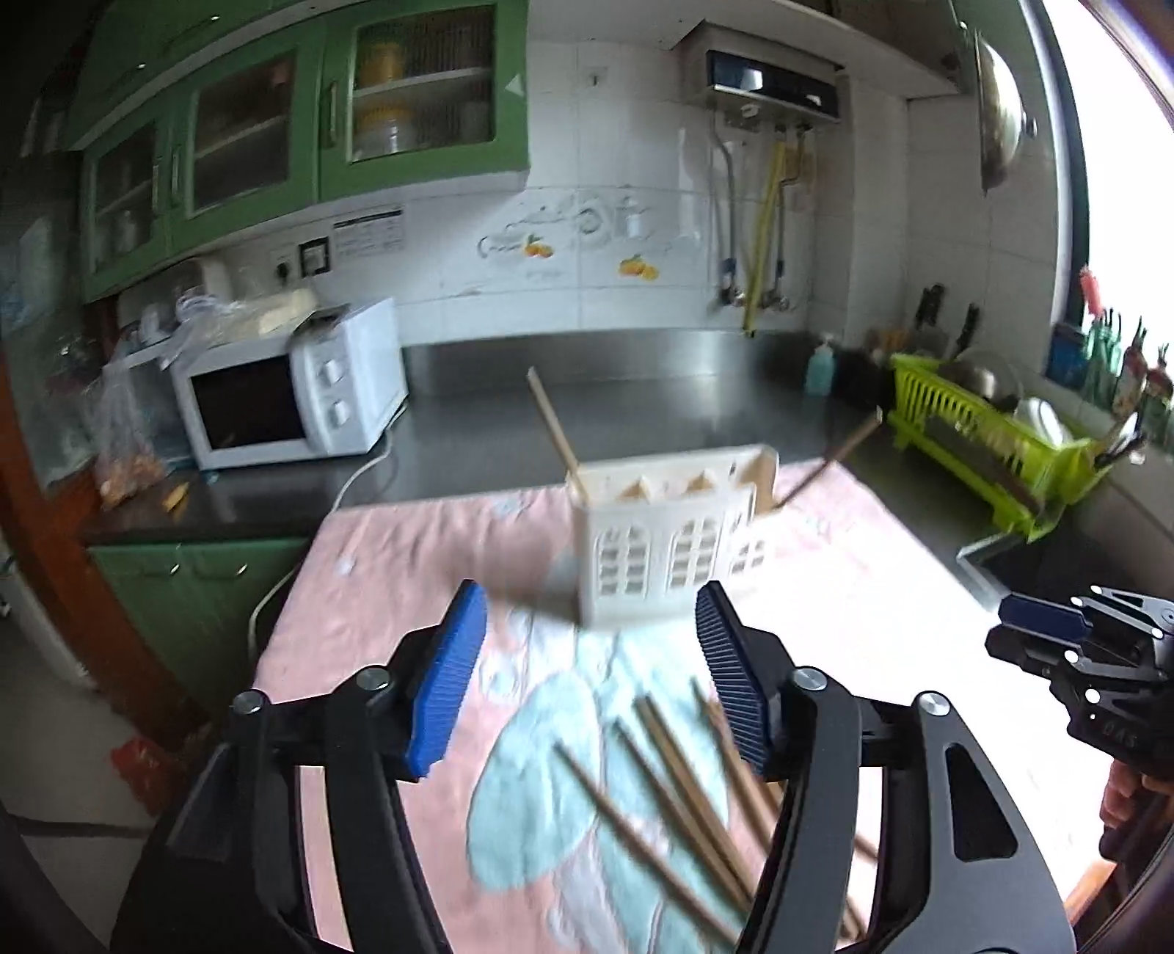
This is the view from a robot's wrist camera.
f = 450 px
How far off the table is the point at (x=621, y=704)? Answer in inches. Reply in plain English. It's 0.0 in up.
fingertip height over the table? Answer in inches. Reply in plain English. The tips are 9.1 in up.
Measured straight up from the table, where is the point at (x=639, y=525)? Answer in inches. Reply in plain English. Its height is 4.8 in.
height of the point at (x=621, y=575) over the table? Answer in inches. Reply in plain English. It's 2.7 in up.
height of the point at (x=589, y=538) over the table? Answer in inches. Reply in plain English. Its height is 4.3 in.
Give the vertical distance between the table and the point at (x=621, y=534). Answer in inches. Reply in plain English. It's 4.5 in up.
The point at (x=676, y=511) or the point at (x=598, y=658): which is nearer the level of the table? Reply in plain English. The point at (x=598, y=658) is lower.
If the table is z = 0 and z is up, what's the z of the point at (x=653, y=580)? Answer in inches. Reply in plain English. It's 2.3 in up.
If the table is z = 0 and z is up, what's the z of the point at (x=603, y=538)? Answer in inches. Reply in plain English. It's 4.3 in up.
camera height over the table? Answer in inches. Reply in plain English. The camera is at 12.7 in.
